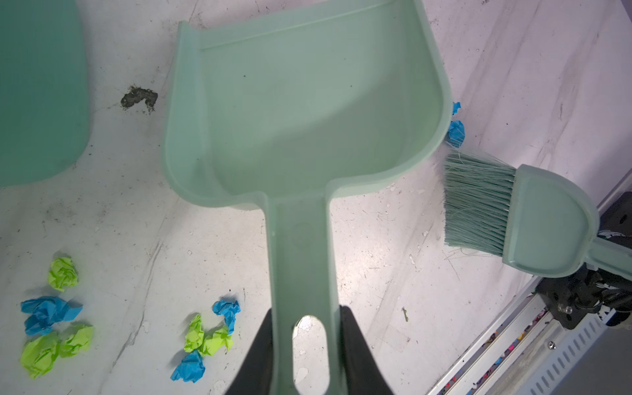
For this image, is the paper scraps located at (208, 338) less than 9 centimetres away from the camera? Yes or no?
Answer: No.
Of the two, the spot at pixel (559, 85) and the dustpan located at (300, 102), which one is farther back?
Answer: spot at pixel (559, 85)
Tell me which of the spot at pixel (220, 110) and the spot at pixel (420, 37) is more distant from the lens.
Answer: spot at pixel (220, 110)
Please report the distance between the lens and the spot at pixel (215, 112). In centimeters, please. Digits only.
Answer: 14.4
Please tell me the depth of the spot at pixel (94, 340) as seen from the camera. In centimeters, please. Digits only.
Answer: 20.8
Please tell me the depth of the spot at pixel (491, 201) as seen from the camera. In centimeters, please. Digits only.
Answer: 22.4
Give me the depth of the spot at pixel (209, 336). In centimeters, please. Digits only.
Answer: 22.0
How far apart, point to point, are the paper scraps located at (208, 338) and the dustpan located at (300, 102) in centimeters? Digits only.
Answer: 22.1
